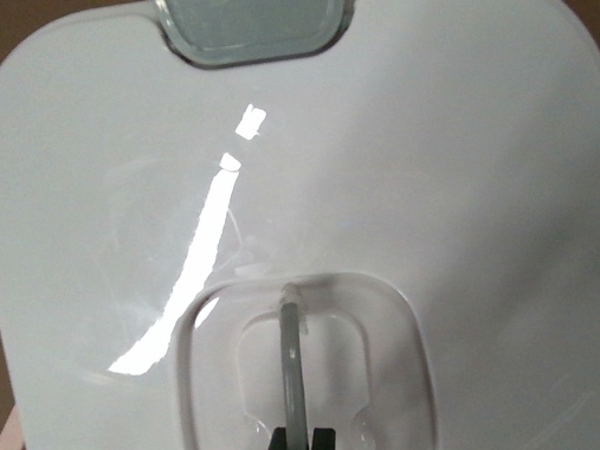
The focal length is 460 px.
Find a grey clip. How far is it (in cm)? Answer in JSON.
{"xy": [251, 23], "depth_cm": 16.3}
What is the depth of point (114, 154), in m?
0.169
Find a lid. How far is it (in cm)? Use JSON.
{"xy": [423, 172], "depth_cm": 17.6}
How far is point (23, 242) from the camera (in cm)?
16.6
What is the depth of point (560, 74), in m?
0.166
